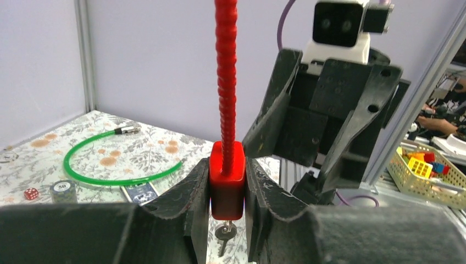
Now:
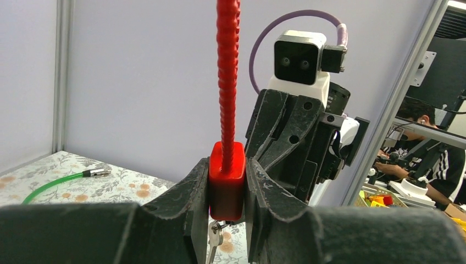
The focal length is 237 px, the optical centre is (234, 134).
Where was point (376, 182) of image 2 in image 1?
[417, 138]
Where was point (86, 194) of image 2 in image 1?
[119, 150]
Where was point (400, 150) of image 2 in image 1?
[450, 103]
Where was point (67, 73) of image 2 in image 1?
[90, 32]
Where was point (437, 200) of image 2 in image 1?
out of view
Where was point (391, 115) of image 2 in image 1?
[446, 59]
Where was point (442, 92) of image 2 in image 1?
out of view
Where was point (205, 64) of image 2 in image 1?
hidden
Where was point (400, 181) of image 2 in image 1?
[446, 137]
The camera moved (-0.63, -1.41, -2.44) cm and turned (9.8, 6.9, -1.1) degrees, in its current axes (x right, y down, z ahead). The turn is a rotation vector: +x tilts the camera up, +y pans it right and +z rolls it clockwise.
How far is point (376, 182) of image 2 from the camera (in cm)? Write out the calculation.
In image 1: (417, 138)
Lens distortion: small
Without the rotation = (417, 138) rotated by (-9.8, -6.9, 1.1) degrees = (377, 180)
Shift in y = 180 - 182 = -2 px, too small to triangulate
Depth by eye ≈ 126.3 cm
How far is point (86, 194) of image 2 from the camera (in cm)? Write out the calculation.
In image 1: (119, 150)
Lens distortion: small
Without the rotation = (119, 150) rotated by (-9.8, -6.9, 1.1) degrees = (77, 192)
Shift in x = 77 - 86 = -9 px, too small to triangulate
Depth by eye ≈ 65.4 cm
